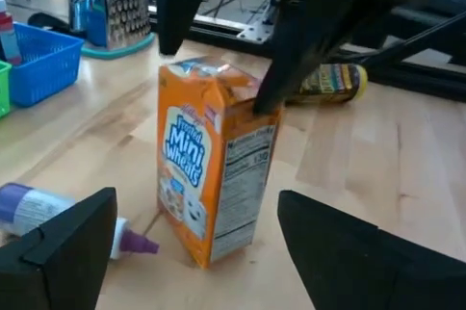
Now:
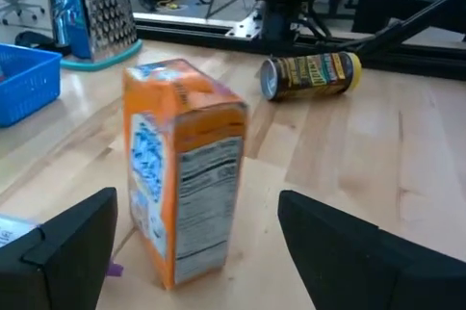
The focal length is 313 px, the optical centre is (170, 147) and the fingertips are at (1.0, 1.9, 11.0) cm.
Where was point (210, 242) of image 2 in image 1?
[242, 222]
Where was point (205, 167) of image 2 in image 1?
[245, 153]
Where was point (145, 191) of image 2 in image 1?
[181, 177]
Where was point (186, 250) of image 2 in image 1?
[222, 230]
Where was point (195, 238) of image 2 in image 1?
[231, 218]
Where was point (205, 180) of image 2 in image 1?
[243, 165]
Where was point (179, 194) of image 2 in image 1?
[223, 178]
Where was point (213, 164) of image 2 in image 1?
[251, 150]
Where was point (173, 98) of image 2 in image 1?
[219, 91]
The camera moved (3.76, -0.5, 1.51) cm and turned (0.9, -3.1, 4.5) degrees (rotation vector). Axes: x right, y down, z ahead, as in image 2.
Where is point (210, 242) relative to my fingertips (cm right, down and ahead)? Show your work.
Match in image 1: (242, 222)
Lens distortion: small
With the camera's turn undone = (242, 222) rotated by (-0.9, 3.1, -4.5) degrees = (266, 222)
Disparity in x = 266 - 210 = 56 px
Pixels from centre = 266 - 170 = 96 px
Depth = (focal length * move right - pixels from centre * move ahead) / disparity = (313 * 3.76 - 96 * 1.51) / 56 = (1176.88 - 144.96) / 56 = 1031.92 / 56 = 18.4 cm
Right of the camera = (x - centre x) * depth / focal length = (210 - 170) * 18.4 / 313 = 2.4 cm
Down from the camera = (y - centre y) * depth / focal length = (242 - 147) * 18.4 / 313 = 5.6 cm
From the fingertips = (right, down, depth) - fingertips = (2.4, 5.6, 18.4) - (1.0, 1.9, 11.0) = (1.4, 3.7, 7.4) cm
Would the fingertips close on that exact spot? no
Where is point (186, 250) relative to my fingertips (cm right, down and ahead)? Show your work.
Match in image 1: (222, 230)
Lens distortion: small
With the camera's turn undone = (222, 230) rotated by (-0.9, 3.1, -4.5) degrees = (246, 231)
Disparity in x = 246 - 186 = 60 px
Pixels from centre = 246 - 170 = 76 px
Depth = (focal length * move right - pixels from centre * move ahead) / disparity = (313 * 3.76 - 76 * 1.51) / 60 = (1176.88 - 114.76) / 60 = 1062.12 / 60 = 17.7 cm
Right of the camera = (x - centre x) * depth / focal length = (186 - 170) * 17.7 / 313 = 0.9 cm
Down from the camera = (y - centre y) * depth / focal length = (250 - 147) * 17.7 / 313 = 5.8 cm
From the fingertips = (right, down, depth) - fingertips = (0.9, 5.8, 17.7) - (1.0, 1.9, 11.0) = (-0.1, 3.9, 6.7) cm
Would the fingertips close on that exact spot? no
